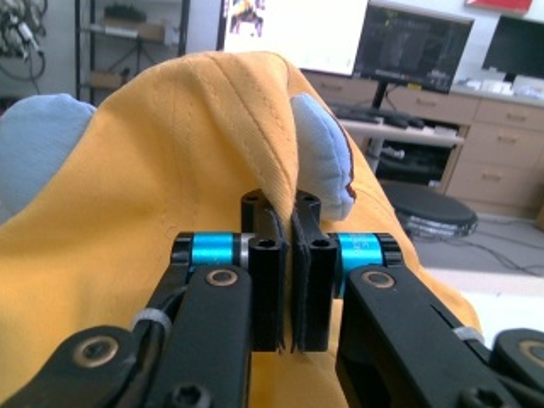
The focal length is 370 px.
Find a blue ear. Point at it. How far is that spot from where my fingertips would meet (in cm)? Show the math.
Where the fingertips would meet: pixel (273, 228), depth ≈ 11.4 cm
Blue ear: pixel (322, 143), depth ≈ 11.9 cm
Forward = object depth − fingertip depth = 11.9 − 11.4 = 0.5 cm
Right of the fingertips ≈ 1.6 cm
Down from the fingertips ≈ -2.7 cm
Straight-line distance = √(forward² + right² + down²) = √(0.5² + 1.6² + (-2.7)²) = 3.2 cm
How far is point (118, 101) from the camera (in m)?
0.135
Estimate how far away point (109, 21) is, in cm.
260.9
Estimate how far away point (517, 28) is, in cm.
260.6
